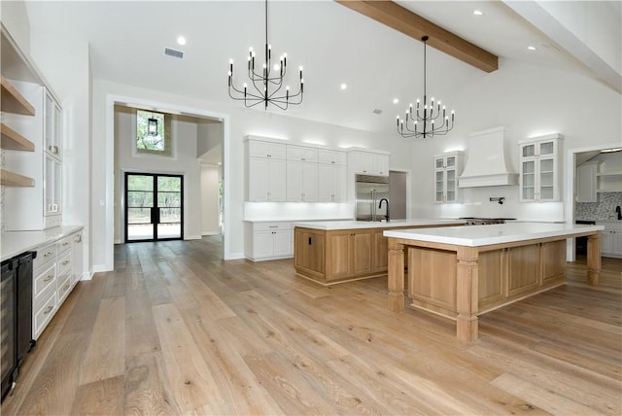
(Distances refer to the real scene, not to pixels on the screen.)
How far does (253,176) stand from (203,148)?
435cm

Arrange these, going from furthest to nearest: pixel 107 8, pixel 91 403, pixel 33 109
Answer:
1. pixel 107 8
2. pixel 33 109
3. pixel 91 403

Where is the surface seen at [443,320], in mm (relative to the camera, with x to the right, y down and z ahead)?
(1313, 1111, 3037)

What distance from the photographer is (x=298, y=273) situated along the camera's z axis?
498cm

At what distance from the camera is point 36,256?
234 centimetres

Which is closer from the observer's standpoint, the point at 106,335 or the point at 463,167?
the point at 106,335

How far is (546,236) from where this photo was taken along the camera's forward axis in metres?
3.32

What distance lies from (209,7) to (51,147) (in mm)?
2820

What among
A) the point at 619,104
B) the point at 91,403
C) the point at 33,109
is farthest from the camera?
the point at 619,104

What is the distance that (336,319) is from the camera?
9.99 feet

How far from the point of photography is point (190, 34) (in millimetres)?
4770

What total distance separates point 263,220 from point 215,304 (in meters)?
3.08

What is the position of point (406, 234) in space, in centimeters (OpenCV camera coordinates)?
(96, 27, 307)

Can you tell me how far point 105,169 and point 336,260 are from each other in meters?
4.21

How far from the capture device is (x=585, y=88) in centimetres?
590

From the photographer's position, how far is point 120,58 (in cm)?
491

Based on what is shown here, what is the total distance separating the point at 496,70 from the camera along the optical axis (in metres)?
7.28

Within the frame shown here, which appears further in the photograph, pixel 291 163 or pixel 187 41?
pixel 291 163

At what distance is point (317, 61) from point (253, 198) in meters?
2.97

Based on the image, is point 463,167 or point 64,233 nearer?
point 64,233

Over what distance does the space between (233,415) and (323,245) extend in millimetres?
2858

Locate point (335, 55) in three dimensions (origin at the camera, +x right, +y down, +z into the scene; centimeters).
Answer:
(48, -293, 591)

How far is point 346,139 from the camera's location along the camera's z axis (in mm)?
8086
